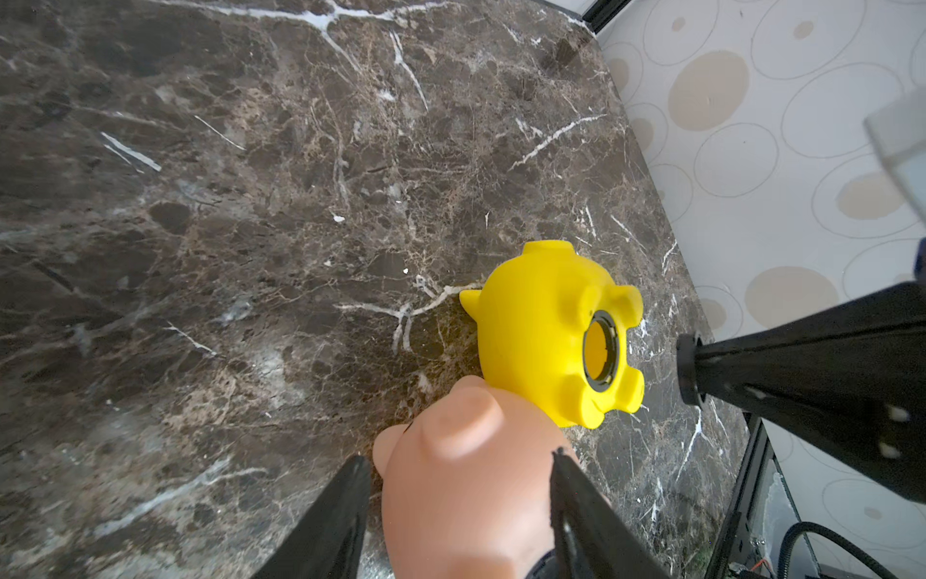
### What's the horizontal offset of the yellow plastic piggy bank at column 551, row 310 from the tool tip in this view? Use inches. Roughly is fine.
Something like 2 inches right.

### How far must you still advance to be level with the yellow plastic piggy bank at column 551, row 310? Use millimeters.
97 millimeters forward.

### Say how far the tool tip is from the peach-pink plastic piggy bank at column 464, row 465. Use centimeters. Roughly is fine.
Something like 4 centimeters.

